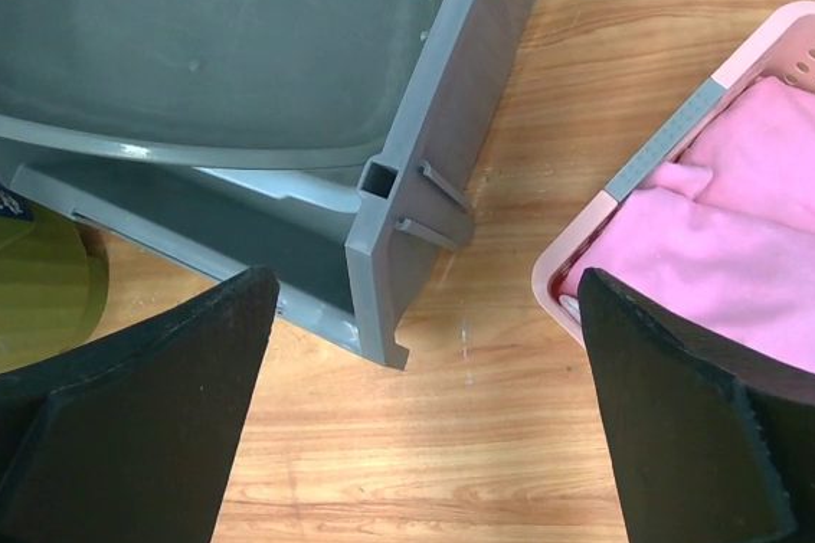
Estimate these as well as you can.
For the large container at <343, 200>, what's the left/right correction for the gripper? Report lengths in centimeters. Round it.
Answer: left 5
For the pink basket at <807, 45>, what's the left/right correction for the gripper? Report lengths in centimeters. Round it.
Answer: right 20
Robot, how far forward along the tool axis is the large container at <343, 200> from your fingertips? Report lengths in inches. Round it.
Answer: 4
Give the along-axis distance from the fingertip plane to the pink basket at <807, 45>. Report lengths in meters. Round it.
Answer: 0.18
